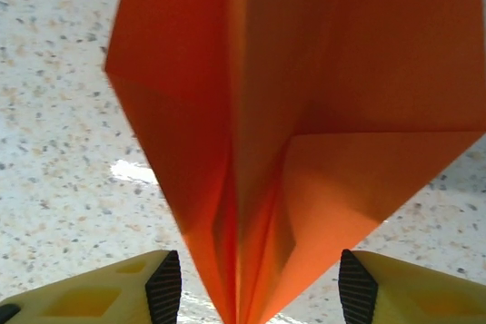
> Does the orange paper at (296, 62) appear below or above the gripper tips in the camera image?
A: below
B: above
B
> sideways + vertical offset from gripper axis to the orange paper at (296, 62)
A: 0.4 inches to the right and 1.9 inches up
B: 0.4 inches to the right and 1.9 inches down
A
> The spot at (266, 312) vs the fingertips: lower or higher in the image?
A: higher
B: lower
B
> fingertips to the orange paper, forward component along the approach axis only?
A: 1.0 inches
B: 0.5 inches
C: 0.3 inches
A
